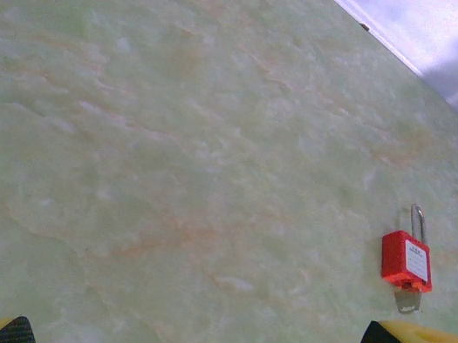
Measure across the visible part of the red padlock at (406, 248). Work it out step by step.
True size ≈ 4.3 cm
Edge pixels: (382, 250), (428, 247)
Size in pixels = sqrt((428 - 382)^2 + (250 - 247)^2) = 46 px
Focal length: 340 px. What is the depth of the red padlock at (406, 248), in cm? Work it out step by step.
Depth = focal length * true size / size in pixels = 340 * 4.3 / 46 = 31.8 cm
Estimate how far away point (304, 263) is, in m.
0.273
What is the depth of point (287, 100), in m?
0.339
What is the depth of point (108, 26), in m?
0.273
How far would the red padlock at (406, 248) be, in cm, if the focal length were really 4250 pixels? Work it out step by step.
Depth = focal length * true size / size in pixels = 4250 * 4.3 / 46 = 397.3 cm
